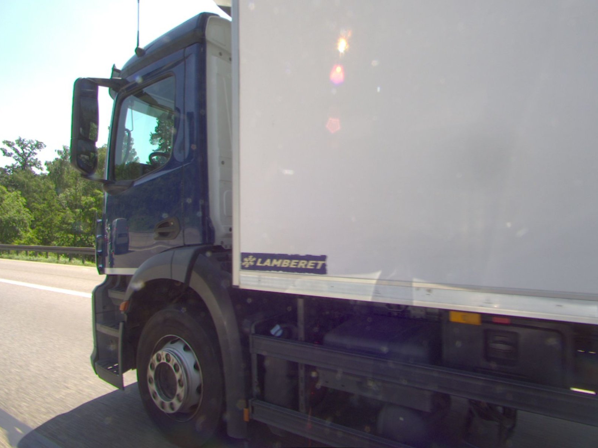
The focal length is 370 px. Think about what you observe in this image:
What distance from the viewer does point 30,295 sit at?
356 inches

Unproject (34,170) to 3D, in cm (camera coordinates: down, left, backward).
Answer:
(-888, 4592, -6709)

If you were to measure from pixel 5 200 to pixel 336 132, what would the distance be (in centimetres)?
6935

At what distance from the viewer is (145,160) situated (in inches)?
120

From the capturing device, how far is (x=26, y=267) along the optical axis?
52.3 feet

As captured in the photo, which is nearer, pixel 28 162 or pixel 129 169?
pixel 129 169

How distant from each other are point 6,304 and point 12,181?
79086 mm

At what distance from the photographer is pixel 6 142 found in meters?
73.8

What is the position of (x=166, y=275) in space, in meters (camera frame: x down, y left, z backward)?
(0.33, 0.89, -2.52)

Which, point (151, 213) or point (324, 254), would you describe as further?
point (151, 213)

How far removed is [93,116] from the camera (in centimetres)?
279

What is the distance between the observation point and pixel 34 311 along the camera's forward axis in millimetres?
7182

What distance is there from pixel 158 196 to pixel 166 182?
0.39 feet

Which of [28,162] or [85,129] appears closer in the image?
[85,129]

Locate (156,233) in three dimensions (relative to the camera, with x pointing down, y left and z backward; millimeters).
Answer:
(74, 1064, -2827)

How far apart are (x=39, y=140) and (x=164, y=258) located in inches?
3596

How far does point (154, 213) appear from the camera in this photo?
282 centimetres

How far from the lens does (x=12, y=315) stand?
6.94 m

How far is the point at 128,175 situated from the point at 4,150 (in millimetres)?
88867

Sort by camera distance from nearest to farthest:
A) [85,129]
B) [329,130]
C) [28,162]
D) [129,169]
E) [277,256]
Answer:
[329,130] < [277,256] < [85,129] < [129,169] < [28,162]

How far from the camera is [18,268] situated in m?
15.8

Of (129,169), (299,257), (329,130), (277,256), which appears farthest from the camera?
(129,169)

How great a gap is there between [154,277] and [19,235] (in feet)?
177
